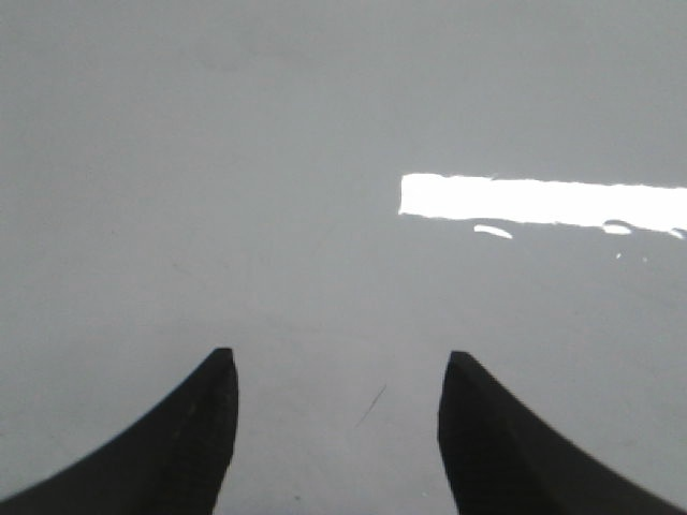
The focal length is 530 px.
Prompt: Estimate, in the real 3D scene, the distance from the surface at 563,41 to the surface at 510,61. Report lengths in inches. Round it.
Response: 1 inch.

Prompt: Give me the depth of the surface at 267,155. Report lengths in inches. Round it.
Response: 9 inches.

Prompt: depth check: the surface at 316,372 beyond the surface at 660,158? Write 1 for yes and 0 for no.
Response: 0

Prompt: Relative to the camera, is the surface at 563,41 farther off than the surface at 341,320? Write 1 for yes and 0 for no.
Response: 1

Prompt: Tell me the distance from the camera to the surface at 433,78. Report lengths in inches. Round it.
Response: 10 inches.

Prompt: Need depth of the surface at 510,61 from the camera. Report lengths in inches. Round it.
Response: 10 inches.

